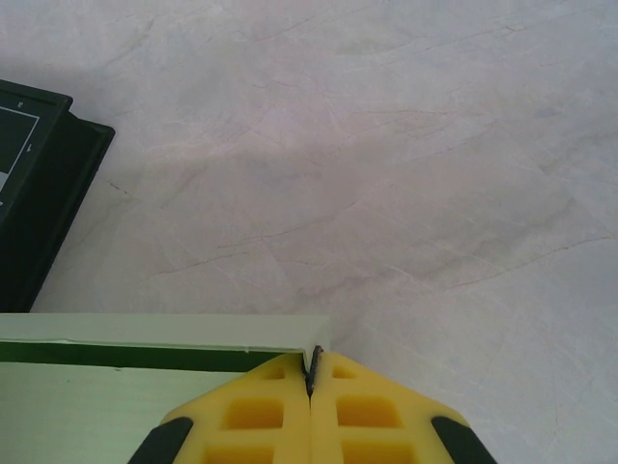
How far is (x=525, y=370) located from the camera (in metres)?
0.182

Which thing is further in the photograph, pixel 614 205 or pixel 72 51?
pixel 72 51

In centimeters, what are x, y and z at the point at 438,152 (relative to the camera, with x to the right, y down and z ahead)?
(7.8, -4.7, 22.0)

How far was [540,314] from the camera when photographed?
0.187 m

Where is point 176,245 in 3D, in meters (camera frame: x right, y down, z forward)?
(-0.082, 0.007, 0.241)

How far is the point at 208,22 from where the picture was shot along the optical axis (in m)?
0.285

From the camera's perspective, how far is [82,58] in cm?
30.4

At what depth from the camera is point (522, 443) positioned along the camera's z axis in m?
0.175

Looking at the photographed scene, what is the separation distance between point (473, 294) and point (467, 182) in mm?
62

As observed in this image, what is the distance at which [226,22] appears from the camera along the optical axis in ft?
0.921

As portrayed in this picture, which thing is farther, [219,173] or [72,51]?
[72,51]

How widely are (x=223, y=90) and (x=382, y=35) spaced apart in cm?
11.4

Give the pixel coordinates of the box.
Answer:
(164, 331)

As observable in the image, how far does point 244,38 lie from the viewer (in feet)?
0.896

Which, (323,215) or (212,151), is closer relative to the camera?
(323,215)

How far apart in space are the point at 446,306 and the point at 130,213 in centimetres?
20.7

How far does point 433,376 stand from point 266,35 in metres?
0.246

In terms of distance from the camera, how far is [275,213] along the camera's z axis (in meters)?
0.232
